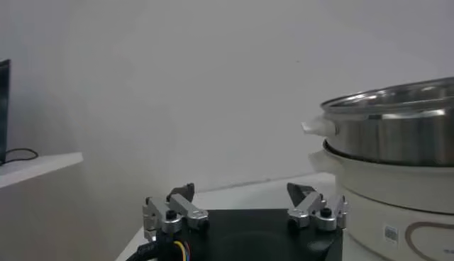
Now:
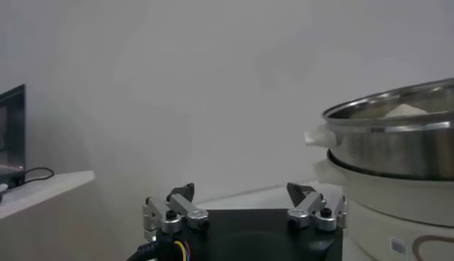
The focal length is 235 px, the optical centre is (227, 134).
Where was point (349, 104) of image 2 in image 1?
[347, 98]
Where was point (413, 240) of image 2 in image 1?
[407, 226]
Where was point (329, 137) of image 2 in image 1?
[328, 126]
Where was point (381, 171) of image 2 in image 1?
[378, 158]
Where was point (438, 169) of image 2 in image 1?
[435, 155]
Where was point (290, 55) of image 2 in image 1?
[288, 50]
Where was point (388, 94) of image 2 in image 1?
[384, 91]
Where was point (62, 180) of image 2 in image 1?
[47, 161]
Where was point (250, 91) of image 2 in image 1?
[247, 83]
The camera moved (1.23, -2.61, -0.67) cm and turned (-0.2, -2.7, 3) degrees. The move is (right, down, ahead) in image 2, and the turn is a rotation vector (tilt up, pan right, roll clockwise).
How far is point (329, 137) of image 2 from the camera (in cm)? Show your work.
Same point in image 1: (328, 126)
Lens distortion: small
With the camera's turn undone = (328, 126) rotated by (0.2, 2.7, -3) degrees = (341, 119)
Disparity in y = 119 − 137 = -18 px
Pixels from centre = 119 − 134 = -15 px
Depth = (focal length × move down − pixels from centre × move ahead) / disparity = (235 × (-2.61) − (-15) × (-0.67)) / (-18) = (-613.35 − 10.05) / (-18) = -623.4 / (-18) = 34.6 cm
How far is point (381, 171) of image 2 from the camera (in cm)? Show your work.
Same point in image 1: (378, 158)
Lens distortion: small
With the camera's turn undone = (378, 158) rotated by (0.2, 2.7, -3) degrees = (395, 149)
Disparity in y = 149 − 171 = -22 px
Pixels from centre = 149 − 134 = 15 px
Depth = (focal length × move down − pixels from centre × move ahead) / disparity = (235 × (-2.61) − 15 × (-0.67)) / (-22) = (-613.35 − (-10.05)) / (-22) = -603.3 / (-22) = 27.4 cm
